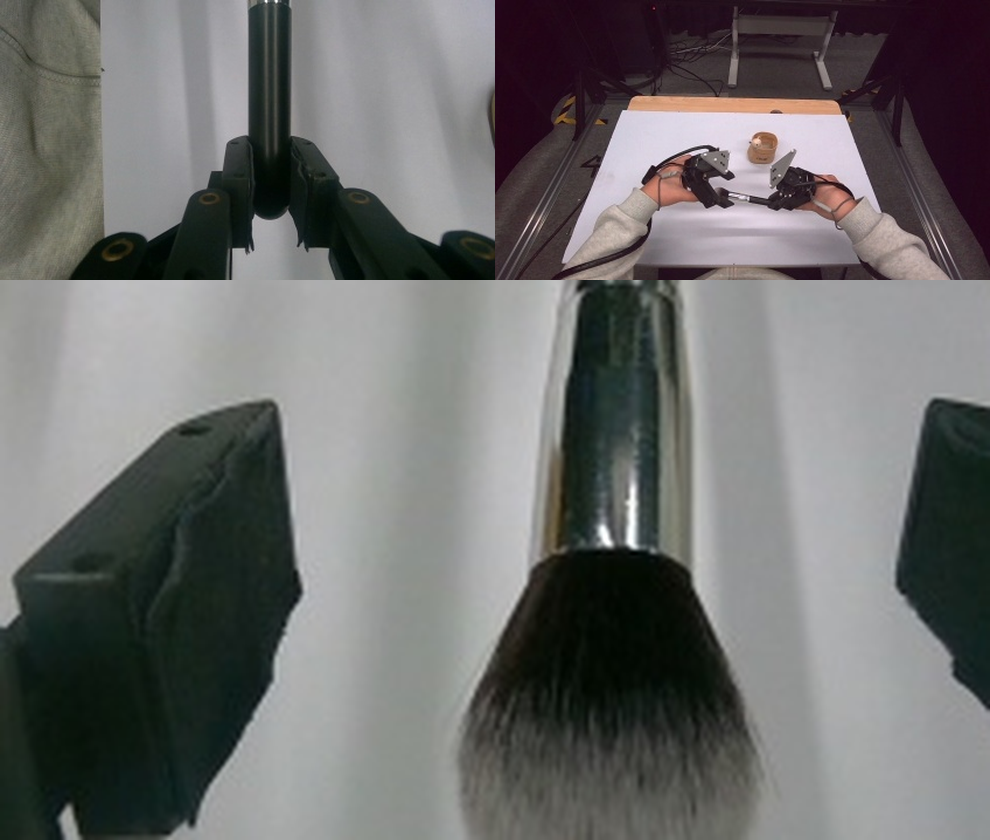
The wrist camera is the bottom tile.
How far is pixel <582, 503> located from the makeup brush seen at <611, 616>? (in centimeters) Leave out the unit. 1.5
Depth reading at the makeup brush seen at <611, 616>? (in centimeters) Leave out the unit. 9.1
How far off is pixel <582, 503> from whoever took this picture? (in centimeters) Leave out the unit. 9.9
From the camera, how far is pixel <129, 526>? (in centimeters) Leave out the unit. 7.9
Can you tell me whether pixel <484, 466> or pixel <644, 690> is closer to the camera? pixel <644, 690>
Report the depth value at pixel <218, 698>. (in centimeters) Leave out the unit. 8.7
